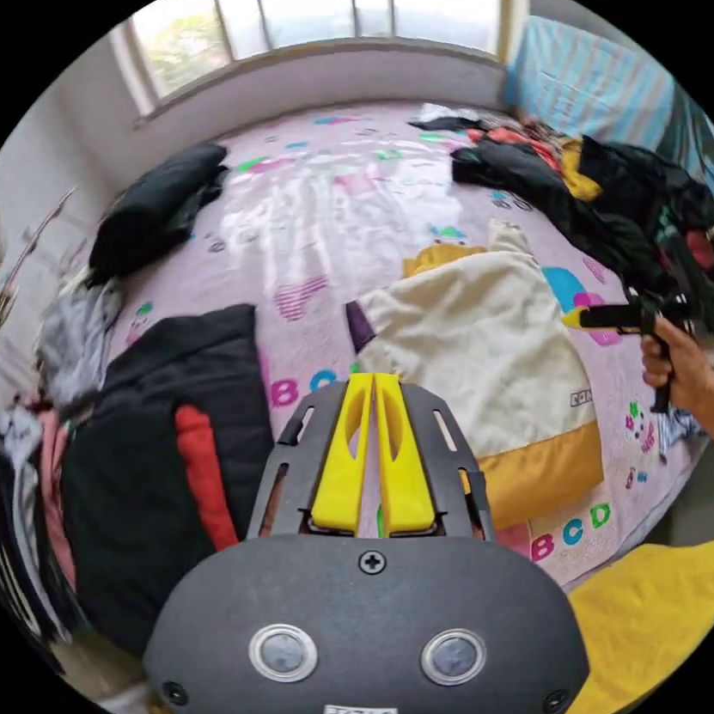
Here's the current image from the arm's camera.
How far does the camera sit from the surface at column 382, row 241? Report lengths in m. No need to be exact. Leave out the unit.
0.64
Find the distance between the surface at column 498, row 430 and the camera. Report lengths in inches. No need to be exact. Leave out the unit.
13
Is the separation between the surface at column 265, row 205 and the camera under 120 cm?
yes
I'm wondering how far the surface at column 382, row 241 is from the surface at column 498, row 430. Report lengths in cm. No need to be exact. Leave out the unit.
56
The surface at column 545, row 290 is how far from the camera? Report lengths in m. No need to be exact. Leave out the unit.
0.43
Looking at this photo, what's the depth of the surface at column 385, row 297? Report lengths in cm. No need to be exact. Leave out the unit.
43
